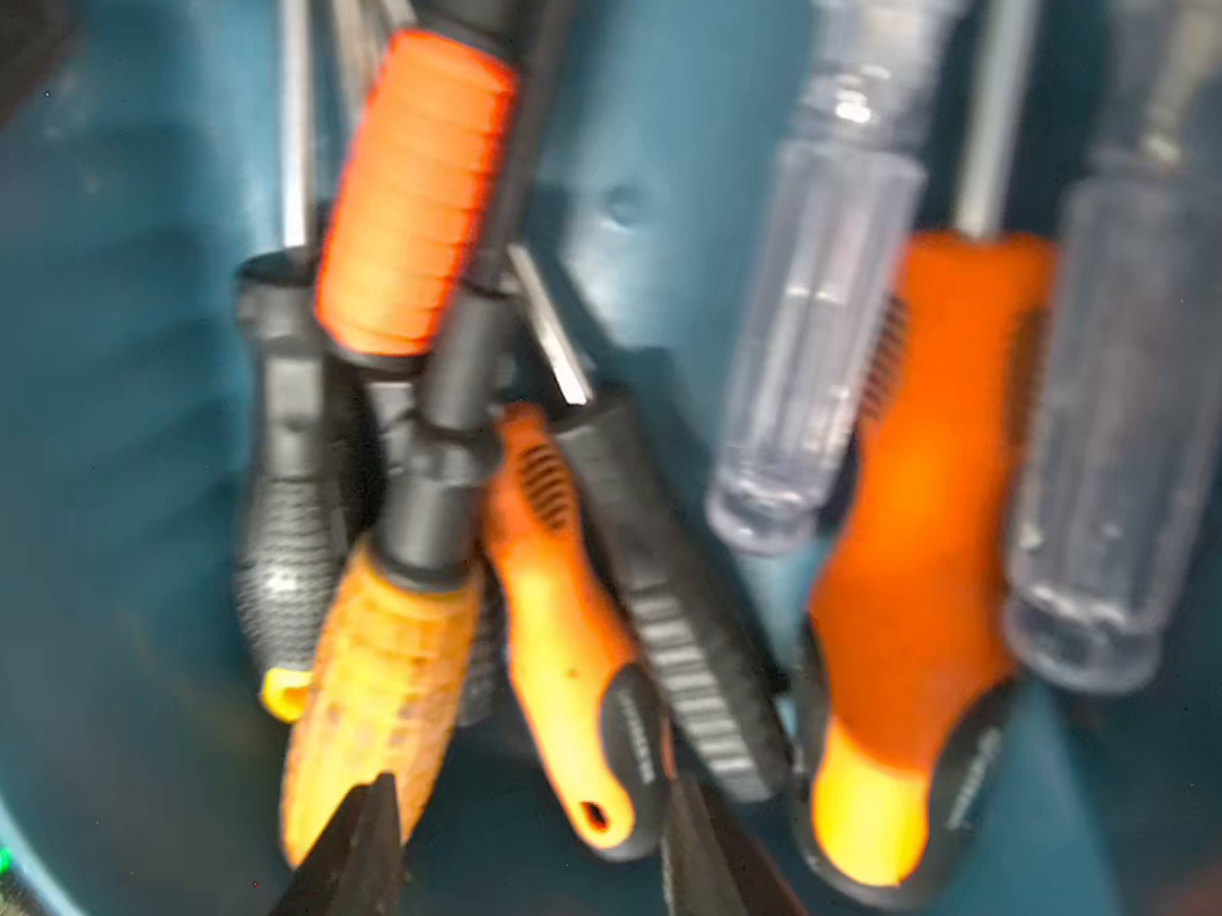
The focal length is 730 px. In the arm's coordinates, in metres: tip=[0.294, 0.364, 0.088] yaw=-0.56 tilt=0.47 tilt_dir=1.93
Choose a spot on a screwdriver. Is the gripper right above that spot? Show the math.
Screwdriver: pixel (1171, 210)
Going straight down, the gripper lands at: (630, 656)
Offset right in the picture ≈ 0.063 m
Offset up in the picture ≈ 0.073 m
Picture right, in the arm's axes = (cos(yaw), sin(yaw)) = (cos(-0.56), sin(-0.56)) = (0.847, -0.531)
Picture up, in the arm's axes = (-sin(yaw), cos(yaw)) = (0.531, 0.847)
Move = offset right * picture right + offset up * picture up = 0.063 * (0.847, -0.531) + 0.073 * (0.531, 0.847) = (0.092, 0.028) m
Target = tip + move = (0.294, 0.364) + (0.092, 0.028) = (0.386, 0.392) m
Distance to move = sqrt(0.092^2 + 0.028^2) = 0.096 m
Lined up (within 0.02 m)? 0.096 >= 0.02, so no
